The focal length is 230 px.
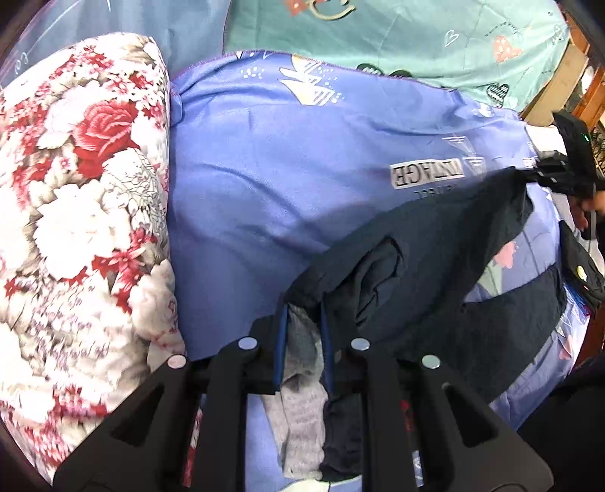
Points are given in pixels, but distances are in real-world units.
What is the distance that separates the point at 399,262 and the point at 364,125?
0.933 ft

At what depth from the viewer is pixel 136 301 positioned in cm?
12.7

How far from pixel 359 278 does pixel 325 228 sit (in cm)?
13.9

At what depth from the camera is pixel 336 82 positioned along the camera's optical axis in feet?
1.227

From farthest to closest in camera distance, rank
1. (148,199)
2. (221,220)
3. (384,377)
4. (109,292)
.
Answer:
(221,220) → (148,199) → (109,292) → (384,377)

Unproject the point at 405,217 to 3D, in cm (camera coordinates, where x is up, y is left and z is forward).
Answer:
(1.9, -8.0, 16.8)

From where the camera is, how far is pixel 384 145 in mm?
338

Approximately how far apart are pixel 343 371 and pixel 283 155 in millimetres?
285

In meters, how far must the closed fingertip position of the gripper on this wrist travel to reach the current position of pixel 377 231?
0.075

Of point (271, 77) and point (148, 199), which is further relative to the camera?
point (271, 77)

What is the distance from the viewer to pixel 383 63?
37.5 centimetres

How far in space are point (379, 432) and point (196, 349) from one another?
0.227m

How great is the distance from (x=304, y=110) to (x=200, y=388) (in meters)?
0.366

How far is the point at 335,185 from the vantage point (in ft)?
0.990

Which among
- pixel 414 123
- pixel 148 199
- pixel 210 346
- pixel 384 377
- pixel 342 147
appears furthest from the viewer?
pixel 414 123

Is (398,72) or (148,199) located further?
(398,72)

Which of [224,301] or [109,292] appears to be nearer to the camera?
[109,292]

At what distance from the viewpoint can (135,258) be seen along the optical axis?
0.138 meters

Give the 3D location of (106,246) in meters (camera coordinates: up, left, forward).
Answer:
(-0.004, 0.136, 0.119)

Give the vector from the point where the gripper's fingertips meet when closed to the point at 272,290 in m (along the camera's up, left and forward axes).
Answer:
(-0.019, 0.032, 0.119)

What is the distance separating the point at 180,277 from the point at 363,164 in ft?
0.942

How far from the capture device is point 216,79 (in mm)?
280

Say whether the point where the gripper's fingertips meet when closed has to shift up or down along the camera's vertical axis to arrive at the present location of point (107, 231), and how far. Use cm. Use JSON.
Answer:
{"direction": "up", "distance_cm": 4.2}

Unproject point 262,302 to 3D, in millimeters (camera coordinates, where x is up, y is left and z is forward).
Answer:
(-66, 42, 243)

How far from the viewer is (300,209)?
0.935 feet

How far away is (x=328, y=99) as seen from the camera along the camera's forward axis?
13.69 inches

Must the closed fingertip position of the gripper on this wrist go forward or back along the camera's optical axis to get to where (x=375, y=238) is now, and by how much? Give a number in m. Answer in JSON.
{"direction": "forward", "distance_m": 0.027}
